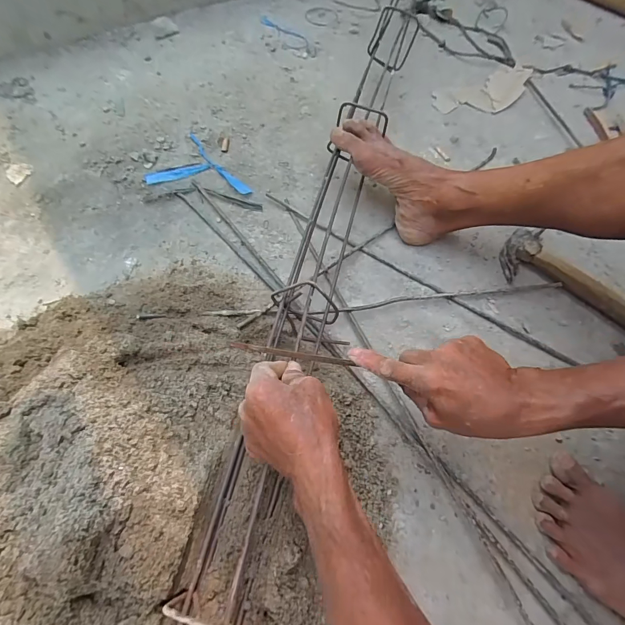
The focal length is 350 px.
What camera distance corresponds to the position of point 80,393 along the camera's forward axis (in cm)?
37.9

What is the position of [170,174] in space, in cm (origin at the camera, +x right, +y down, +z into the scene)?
(-24.8, -24.1, 61.8)

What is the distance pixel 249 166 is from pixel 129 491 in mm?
537

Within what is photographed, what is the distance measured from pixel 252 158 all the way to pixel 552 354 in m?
0.581

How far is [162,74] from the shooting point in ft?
2.437

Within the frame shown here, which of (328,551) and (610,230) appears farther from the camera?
(610,230)

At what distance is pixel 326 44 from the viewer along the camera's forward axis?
2.679ft

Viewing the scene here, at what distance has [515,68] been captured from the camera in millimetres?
801

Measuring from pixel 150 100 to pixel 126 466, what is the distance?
0.705 metres

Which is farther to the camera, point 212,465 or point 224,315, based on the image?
point 224,315

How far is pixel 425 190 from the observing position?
49.8 cm

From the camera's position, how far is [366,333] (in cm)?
49.8

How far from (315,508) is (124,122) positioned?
75.3cm

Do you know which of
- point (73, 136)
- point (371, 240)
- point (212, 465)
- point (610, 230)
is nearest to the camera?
point (212, 465)

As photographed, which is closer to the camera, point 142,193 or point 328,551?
point 328,551

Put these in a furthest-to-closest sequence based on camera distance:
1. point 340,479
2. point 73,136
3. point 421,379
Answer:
point 73,136
point 421,379
point 340,479

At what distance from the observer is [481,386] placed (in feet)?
0.934

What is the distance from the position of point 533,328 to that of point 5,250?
803 mm

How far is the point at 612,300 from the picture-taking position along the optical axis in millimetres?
512

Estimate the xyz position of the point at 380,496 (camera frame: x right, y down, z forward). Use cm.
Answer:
(7.6, 20.7, 39.6)

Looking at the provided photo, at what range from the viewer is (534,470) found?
1.374 feet

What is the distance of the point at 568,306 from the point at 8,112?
1.054 meters

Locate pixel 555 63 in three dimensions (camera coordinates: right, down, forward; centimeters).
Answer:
(57.7, -59.0, 83.6)
